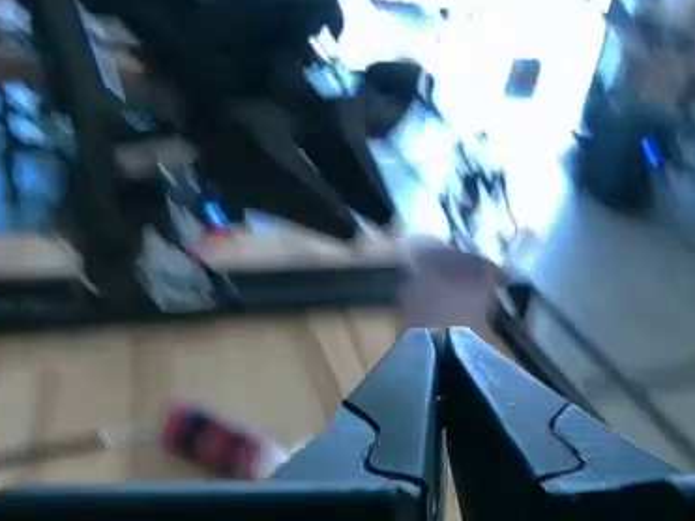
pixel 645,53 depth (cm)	352.3
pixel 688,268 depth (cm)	283.0
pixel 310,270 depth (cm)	66.4
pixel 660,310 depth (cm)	245.5
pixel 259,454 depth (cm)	41.6
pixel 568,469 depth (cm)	5.9
